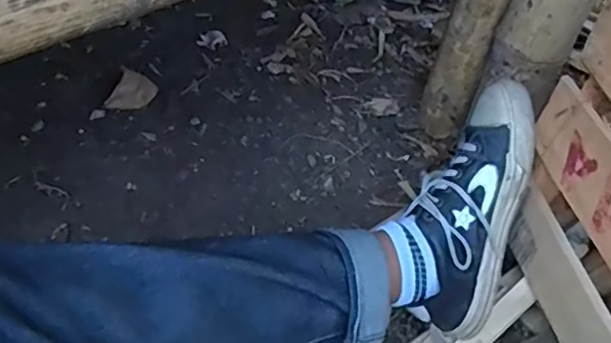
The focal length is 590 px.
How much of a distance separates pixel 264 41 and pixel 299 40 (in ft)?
0.20

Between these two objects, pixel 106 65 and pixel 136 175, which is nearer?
pixel 136 175

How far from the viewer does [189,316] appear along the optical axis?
17.91 inches

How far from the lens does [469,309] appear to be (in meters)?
0.60

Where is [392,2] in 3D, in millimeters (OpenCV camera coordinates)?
(167, -324, 1123)

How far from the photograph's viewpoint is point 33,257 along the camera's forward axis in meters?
0.40

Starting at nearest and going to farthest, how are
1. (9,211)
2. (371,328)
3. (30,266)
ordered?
(30,266), (371,328), (9,211)

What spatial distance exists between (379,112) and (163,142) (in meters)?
0.32

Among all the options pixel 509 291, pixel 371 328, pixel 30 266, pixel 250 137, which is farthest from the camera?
pixel 250 137

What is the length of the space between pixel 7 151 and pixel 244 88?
34.6cm

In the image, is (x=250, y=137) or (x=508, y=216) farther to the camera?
(x=250, y=137)

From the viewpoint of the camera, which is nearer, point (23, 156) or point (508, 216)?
point (508, 216)

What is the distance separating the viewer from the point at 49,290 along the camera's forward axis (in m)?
0.40

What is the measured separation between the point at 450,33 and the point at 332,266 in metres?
0.39

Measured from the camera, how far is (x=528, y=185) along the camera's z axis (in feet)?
1.97

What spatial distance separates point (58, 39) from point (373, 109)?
58.4cm

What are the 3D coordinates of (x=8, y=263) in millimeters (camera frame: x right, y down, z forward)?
(-194, 60, 388)

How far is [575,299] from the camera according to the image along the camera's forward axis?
57.4 cm

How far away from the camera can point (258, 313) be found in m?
0.49

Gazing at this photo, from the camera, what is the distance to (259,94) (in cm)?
91.3

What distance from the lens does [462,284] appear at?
0.59 m

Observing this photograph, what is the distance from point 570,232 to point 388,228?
250 millimetres

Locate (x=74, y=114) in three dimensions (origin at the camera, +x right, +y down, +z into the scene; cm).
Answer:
(-33.6, -8.3, 85.4)
